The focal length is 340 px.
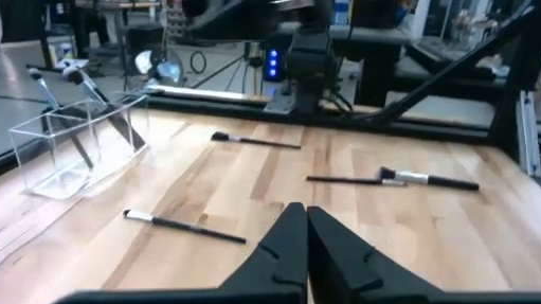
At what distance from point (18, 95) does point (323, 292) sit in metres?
4.063

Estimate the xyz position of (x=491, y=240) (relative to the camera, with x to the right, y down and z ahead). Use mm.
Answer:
(244, 98, 367)

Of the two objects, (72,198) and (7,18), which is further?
(7,18)

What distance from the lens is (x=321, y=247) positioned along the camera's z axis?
8.1cm

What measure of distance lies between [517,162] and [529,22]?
0.226 m

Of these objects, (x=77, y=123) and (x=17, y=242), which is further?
(x=77, y=123)

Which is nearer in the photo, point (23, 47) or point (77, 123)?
point (77, 123)

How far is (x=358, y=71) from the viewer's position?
953mm

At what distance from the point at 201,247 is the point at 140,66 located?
316.5 cm

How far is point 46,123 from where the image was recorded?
0.439 m

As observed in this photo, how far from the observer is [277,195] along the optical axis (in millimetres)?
431

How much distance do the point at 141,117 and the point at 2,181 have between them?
269 millimetres

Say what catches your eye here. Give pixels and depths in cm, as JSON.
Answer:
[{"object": "holder", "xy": [79, 140], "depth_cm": 43.2}]

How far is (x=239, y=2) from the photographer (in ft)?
1.137

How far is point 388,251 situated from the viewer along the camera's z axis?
343 millimetres

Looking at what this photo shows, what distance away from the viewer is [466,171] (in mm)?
521

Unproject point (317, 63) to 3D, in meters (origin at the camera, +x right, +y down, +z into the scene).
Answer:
(0.083, -0.157, 0.608)

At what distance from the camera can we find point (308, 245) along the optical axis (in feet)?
0.275
